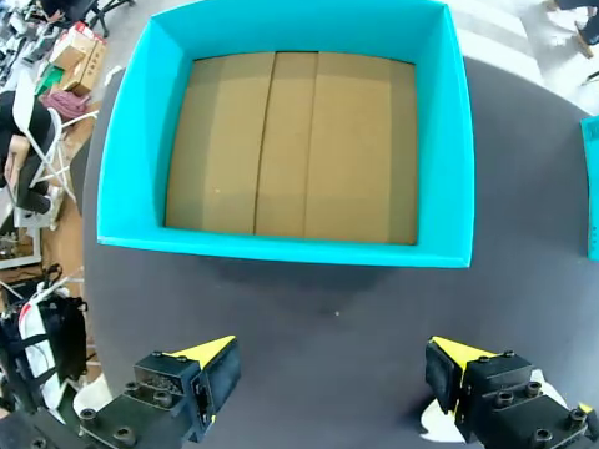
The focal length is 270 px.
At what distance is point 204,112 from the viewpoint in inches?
14.09

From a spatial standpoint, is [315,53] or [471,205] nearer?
[471,205]

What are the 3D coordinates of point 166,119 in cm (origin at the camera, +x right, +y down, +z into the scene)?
(-20.1, -15.7, 33.6)

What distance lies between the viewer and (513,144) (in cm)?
30.8

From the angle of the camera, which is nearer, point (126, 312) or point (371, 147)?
point (371, 147)

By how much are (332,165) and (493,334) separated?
14.37 inches

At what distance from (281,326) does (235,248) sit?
18.4 cm

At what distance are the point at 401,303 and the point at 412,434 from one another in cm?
26.5

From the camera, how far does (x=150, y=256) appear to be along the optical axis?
37.0 centimetres

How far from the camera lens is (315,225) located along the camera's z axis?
0.336 meters

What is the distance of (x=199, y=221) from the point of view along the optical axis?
356 mm

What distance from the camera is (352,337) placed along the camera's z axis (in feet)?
1.101

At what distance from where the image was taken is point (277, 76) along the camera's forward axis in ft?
1.133

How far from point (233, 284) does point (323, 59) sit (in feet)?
1.151

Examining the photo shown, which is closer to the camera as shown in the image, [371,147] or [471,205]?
[471,205]

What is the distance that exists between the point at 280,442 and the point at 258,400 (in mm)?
103

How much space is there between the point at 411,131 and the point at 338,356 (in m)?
0.331

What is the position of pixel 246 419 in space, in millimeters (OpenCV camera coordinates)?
(-103, 327, 354)

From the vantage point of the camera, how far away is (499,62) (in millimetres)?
308

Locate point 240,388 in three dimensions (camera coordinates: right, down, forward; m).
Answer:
(-0.103, 0.256, 0.354)

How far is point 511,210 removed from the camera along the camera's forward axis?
30.9 cm
